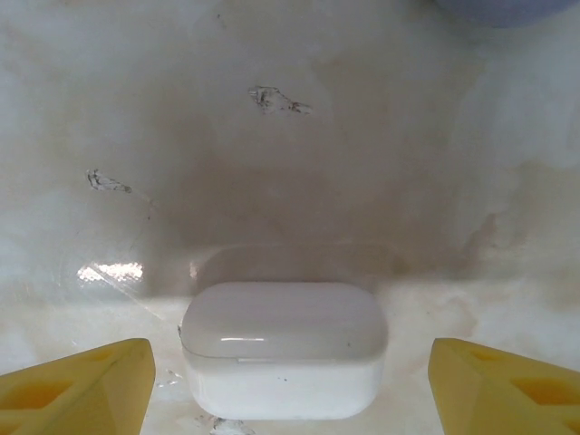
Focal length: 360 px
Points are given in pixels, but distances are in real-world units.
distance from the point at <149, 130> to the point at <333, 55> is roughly 2.0 inches
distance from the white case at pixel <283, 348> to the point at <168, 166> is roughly 2.3 inches
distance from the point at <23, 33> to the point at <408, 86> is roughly 3.8 inches
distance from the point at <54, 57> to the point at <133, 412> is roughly 3.5 inches
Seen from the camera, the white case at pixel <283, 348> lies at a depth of 3.8 inches.
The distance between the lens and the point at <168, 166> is 3.9 inches.
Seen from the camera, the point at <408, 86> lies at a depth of 3.7 inches.
